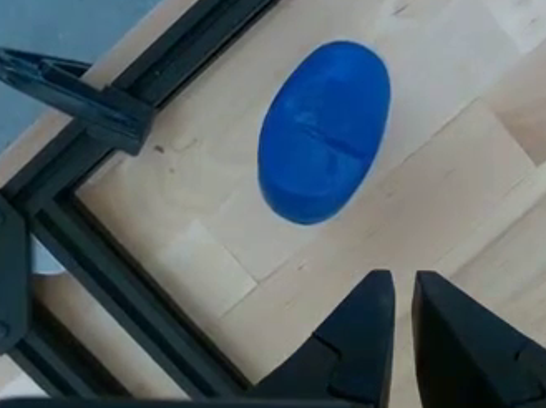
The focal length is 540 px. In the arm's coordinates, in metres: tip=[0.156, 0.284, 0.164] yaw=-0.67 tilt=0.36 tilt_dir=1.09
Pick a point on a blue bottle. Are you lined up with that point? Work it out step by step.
Blue bottle: at (324, 130)
Going straight down, the gripper lands at: (400, 239)
Error right in the image ≈ -0.026 m
Error up in the image ≈ 0.044 m
Image right, in the arm's axes = (cos(yaw), sin(yaw)) = (cos(-0.67), sin(-0.67)) = (0.784, -0.621)
Image up, in the arm's axes = (-sin(yaw), cos(yaw)) = (0.621, 0.784)
Move = error right * image right + error up * image up = -0.026 * (0.784, -0.621) + 0.044 * (0.621, 0.784) = (0.007, 0.051) m
New position = tip + move = (0.156, 0.284) + (0.007, 0.051) = (0.163, 0.335) m
Length of the move = sqrt(0.007^2 + 0.051^2) = 0.051 m
Lined up (within 0.02 m)? 0.051 >= 0.02, so no
